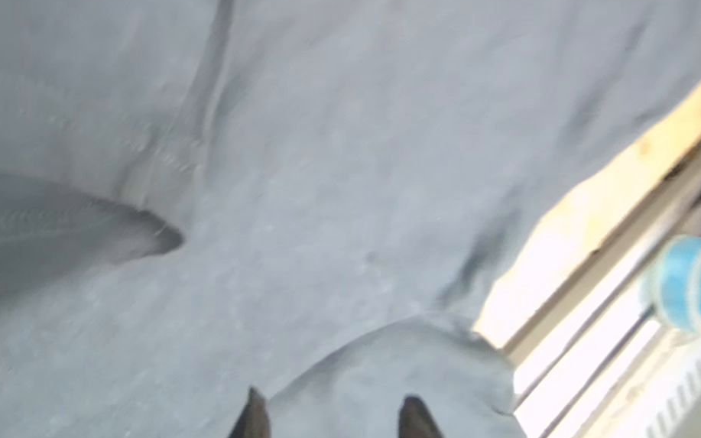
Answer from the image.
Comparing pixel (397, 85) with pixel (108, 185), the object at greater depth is pixel (397, 85).
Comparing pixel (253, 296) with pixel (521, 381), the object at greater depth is pixel (521, 381).
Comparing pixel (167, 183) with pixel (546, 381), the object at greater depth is pixel (546, 381).
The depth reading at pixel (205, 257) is 16 centimetres.
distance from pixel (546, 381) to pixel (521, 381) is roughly 2 centimetres
